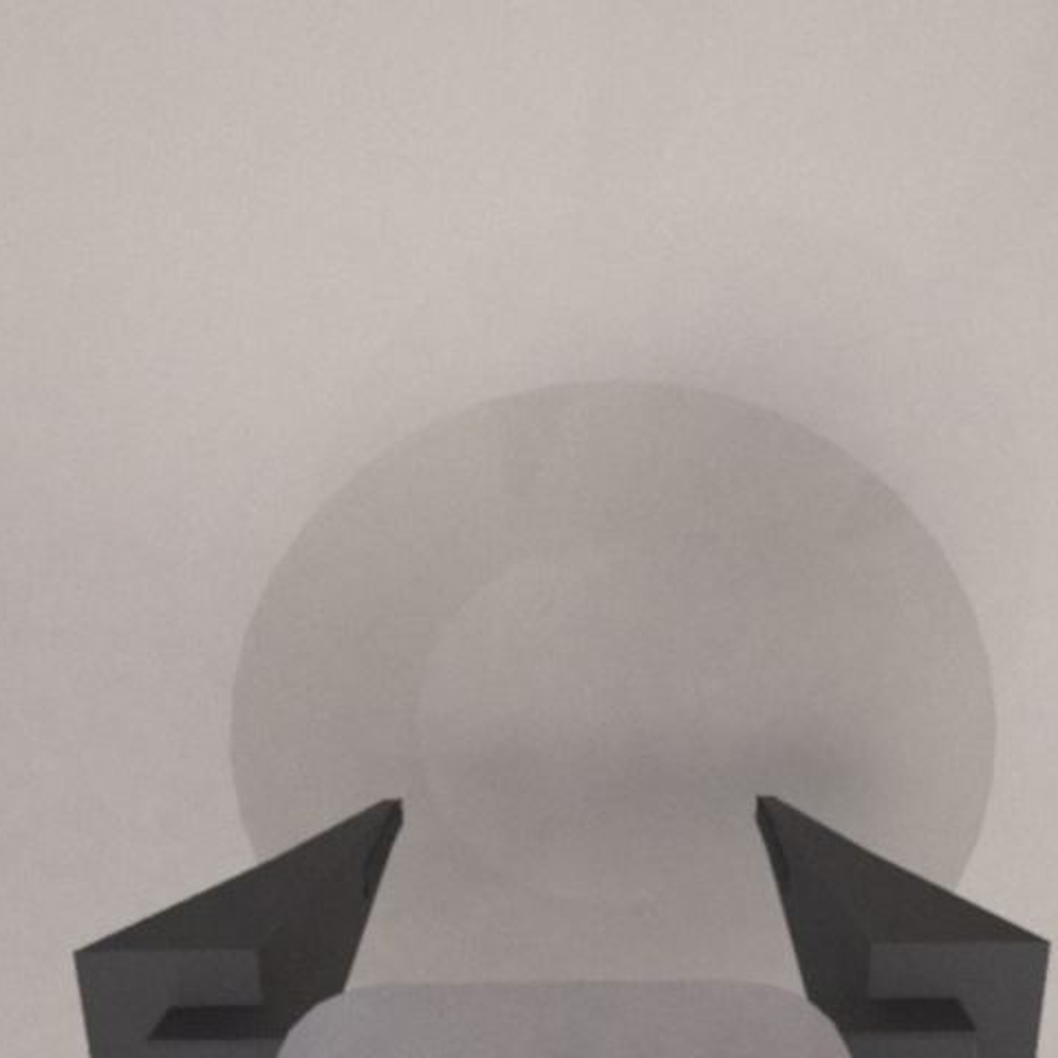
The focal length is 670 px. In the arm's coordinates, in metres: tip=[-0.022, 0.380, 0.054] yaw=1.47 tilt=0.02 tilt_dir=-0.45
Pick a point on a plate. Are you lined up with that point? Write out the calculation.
Plate: at (609, 684)
Spot straight below the gripper: (584, 718)
Gap right in the image ≈ 0.007 m
Gap up in the image ≈ 0.011 m
Image right, in the arm's axes = (cos(yaw), sin(yaw)) = (cos(1.47), sin(1.47)) = (0.101, 0.995)
Image up, in the arm's axes = (-sin(yaw), cos(yaw)) = (-0.995, 0.101)
Move = gap right · image right + gap up · image up = 0.007 · (0.101, 0.995) + 0.011 · (-0.995, 0.101) = (-0.010, 0.008) m
New position = tip + move = (-0.022, 0.380) + (-0.010, 0.008) = (-0.032, 0.388) m
Length of the move = √((-0.010)² + 0.008²) = 0.013 m
Lined up (within 0.02 m)? 0.013 < 0.02, so yes
